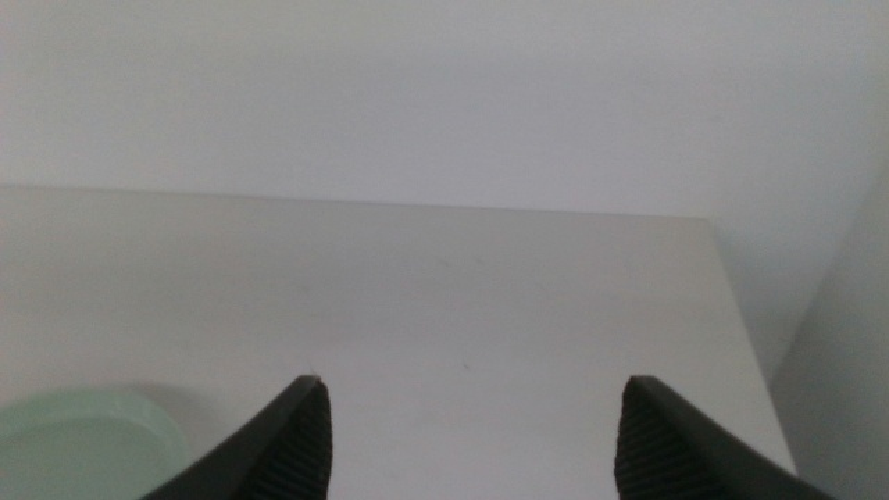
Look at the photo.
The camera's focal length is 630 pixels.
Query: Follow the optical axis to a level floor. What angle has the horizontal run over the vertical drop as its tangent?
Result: 50°.
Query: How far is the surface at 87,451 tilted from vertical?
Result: 84°.
